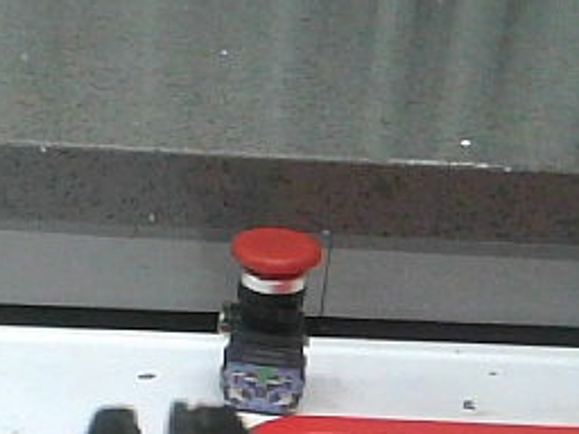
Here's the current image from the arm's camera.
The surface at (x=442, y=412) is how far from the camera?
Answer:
20.0 inches
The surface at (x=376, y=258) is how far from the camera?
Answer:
21.9 inches
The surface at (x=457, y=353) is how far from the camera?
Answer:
22.2 inches
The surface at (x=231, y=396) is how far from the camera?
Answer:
19.2 inches
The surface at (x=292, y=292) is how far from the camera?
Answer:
18.5 inches
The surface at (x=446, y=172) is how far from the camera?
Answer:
21.0 inches
